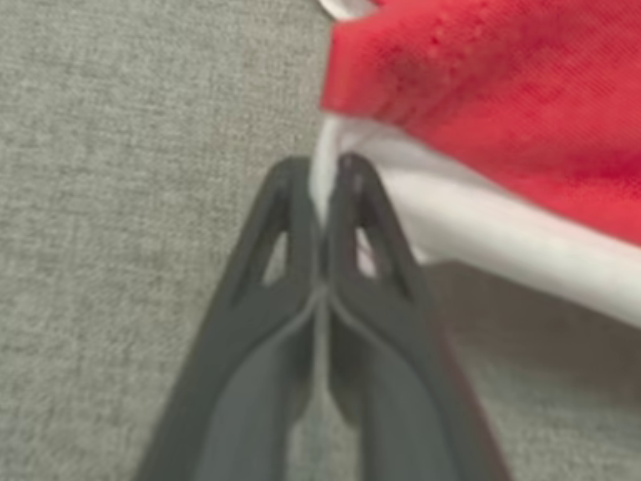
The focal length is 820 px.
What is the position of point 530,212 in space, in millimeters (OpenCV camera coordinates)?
(29, -4, 114)

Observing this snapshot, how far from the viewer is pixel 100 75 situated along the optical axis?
14.4 centimetres

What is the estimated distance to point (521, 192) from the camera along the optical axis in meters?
0.113

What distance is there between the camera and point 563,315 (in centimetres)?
13.7

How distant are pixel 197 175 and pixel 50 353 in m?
0.038

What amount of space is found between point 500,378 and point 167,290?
5.3cm

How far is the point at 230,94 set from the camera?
148mm

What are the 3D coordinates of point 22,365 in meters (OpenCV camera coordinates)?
(-0.042, 0.017, 0.116)

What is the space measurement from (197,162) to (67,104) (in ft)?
0.084

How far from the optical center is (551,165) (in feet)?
0.373

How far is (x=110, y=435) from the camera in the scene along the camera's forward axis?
11.4 centimetres

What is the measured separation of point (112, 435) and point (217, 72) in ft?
0.227

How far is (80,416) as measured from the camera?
0.376 feet

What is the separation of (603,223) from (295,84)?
6.4 centimetres

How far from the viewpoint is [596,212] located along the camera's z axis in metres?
0.114

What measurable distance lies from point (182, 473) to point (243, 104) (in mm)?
94

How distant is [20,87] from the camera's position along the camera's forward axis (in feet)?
0.458

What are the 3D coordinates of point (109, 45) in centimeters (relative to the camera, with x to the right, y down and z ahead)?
(-4.0, -3.7, 14.9)
